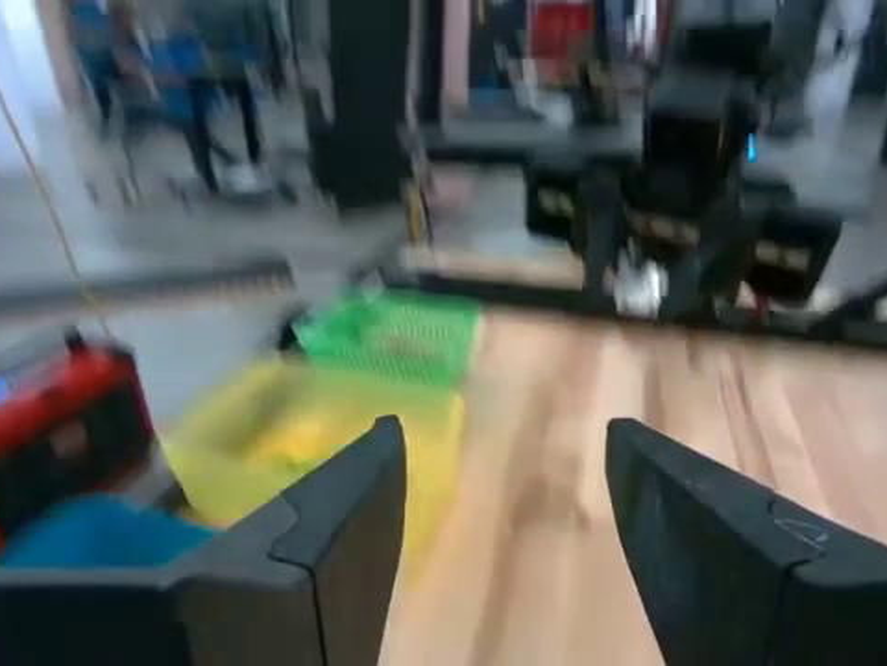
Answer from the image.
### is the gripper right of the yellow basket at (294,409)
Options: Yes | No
Yes

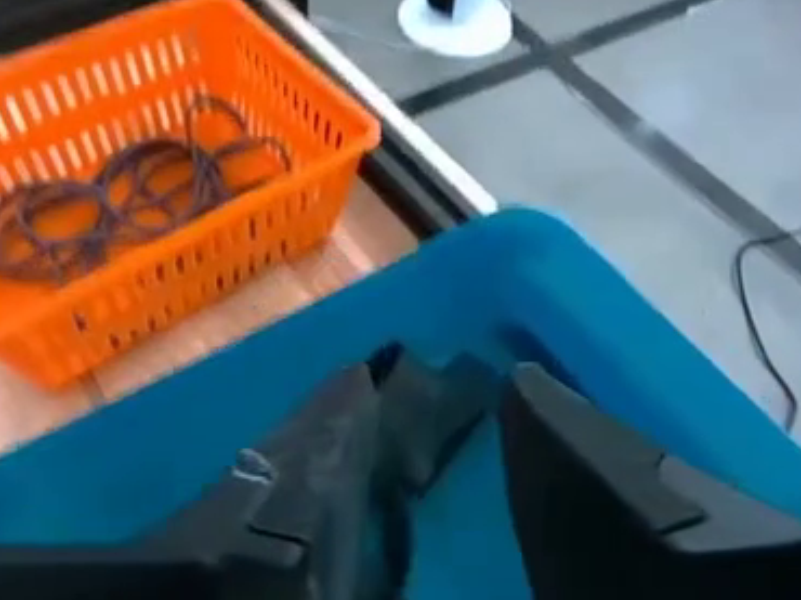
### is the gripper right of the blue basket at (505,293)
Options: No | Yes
No

